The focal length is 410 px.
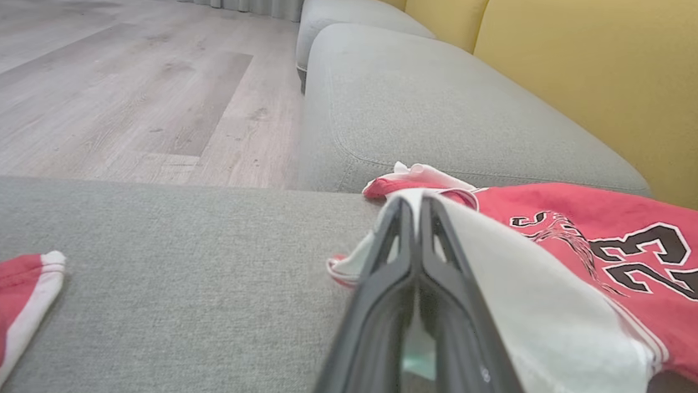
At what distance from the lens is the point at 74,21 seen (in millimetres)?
2170

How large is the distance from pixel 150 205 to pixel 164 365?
0.514 feet

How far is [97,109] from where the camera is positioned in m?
1.314

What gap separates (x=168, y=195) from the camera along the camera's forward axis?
339 millimetres

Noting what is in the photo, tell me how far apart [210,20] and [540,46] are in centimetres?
229.6

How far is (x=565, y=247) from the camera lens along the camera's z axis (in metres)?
0.285

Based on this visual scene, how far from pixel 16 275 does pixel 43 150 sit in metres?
1.028

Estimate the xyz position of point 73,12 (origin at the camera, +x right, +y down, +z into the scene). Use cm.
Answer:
(-145.3, -97.9, 231.4)

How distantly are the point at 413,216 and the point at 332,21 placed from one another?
159.4cm

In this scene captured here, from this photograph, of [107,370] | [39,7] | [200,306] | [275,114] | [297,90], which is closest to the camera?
[107,370]

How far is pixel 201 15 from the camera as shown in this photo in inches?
110.43

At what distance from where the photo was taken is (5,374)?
18.4 centimetres

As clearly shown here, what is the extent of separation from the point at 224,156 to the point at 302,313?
3.304ft

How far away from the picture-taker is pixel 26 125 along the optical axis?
3.826ft

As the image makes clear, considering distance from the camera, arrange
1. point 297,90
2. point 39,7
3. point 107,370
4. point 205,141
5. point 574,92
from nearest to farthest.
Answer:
point 107,370 → point 574,92 → point 205,141 → point 297,90 → point 39,7

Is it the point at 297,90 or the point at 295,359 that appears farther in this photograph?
the point at 297,90

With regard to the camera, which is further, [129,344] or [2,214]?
[2,214]

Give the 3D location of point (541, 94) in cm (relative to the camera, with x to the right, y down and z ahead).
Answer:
(50.9, -27.3, 101.2)

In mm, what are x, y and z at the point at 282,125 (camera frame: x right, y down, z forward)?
(-220, -240, 1419)

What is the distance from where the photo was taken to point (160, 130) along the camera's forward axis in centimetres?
124.9

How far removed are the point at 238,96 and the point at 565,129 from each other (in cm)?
122.5

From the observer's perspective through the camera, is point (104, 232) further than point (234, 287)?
Yes

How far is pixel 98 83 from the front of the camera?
148.9 cm
